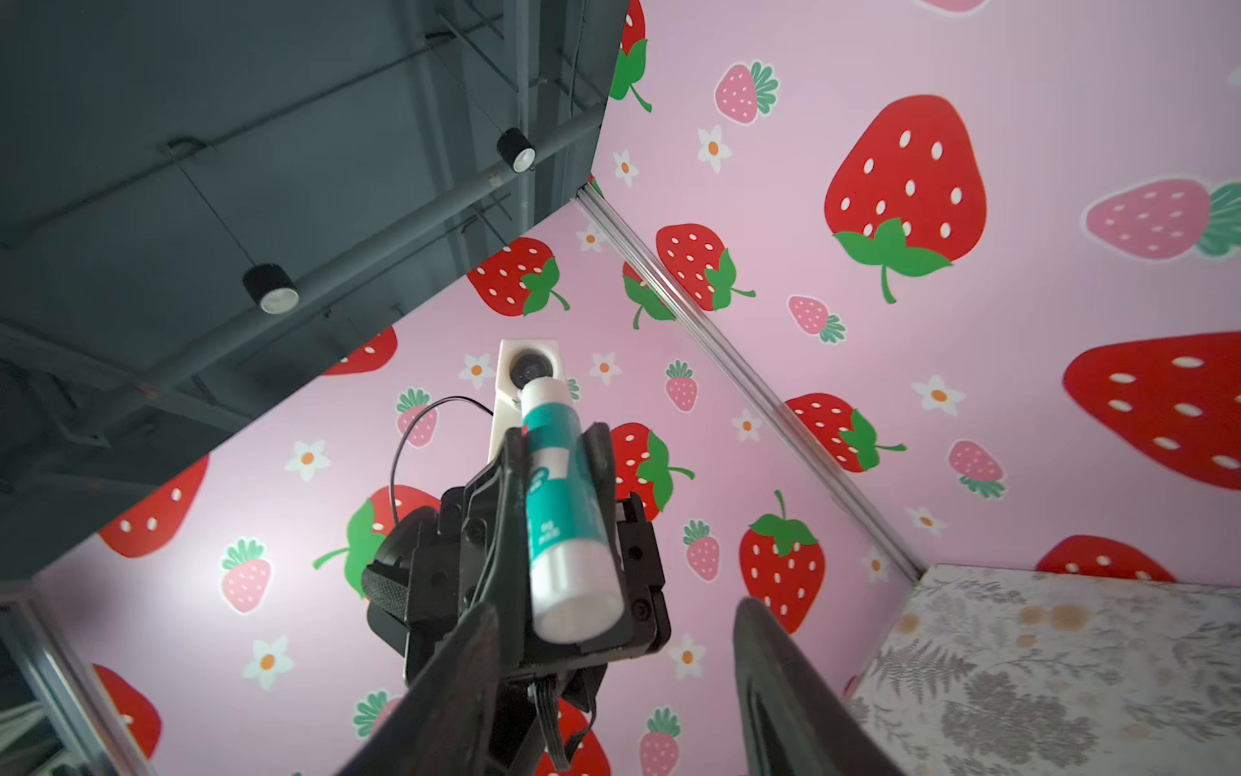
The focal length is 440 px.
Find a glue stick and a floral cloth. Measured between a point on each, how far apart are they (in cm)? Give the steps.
Glue stick: at (575, 586), depth ≈ 9.9 cm
Floral cloth: at (1028, 674), depth ≈ 53.2 cm
Gap across the image ≈ 59.5 cm
Depth gap = 53.2 - 9.9 = 43.3 cm
Total distance = √(gap across the image² + depth gap²) = √(59.5² + 43.3²) = 73.6 cm
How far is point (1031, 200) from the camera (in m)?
0.407
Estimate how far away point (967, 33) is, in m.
0.376
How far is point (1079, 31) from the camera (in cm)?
32.9
